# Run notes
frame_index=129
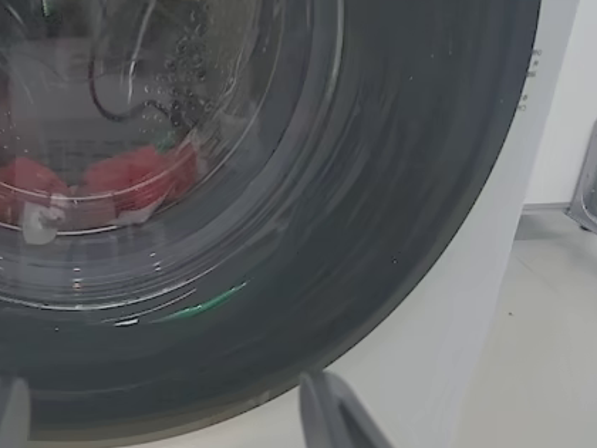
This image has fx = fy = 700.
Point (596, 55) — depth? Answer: 45.9 inches
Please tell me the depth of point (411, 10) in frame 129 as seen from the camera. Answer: 15.1 inches
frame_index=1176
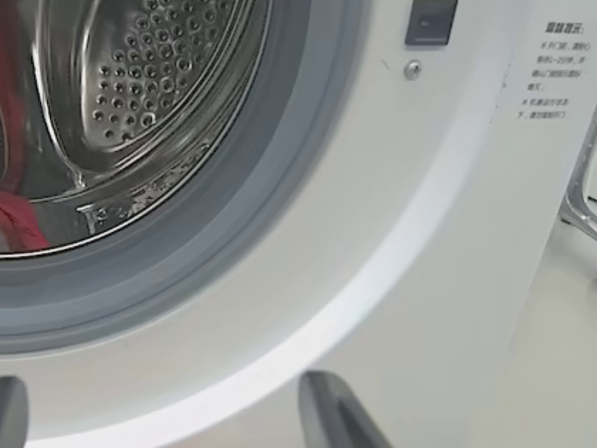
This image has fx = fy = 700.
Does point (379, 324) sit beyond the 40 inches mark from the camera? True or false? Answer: false
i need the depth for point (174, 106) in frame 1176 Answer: 14.0 inches
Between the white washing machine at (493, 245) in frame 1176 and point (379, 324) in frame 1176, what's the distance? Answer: 2.8 inches
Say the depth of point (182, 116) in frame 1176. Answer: 13.9 inches
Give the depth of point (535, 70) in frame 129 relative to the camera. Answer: 17.7 inches
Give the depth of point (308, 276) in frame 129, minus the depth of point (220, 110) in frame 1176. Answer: 2.8 inches
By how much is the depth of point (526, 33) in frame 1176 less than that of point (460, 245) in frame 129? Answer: 6.0 inches
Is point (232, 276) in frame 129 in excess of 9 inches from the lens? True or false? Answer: true
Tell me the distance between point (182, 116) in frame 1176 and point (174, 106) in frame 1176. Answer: 0.3 inches
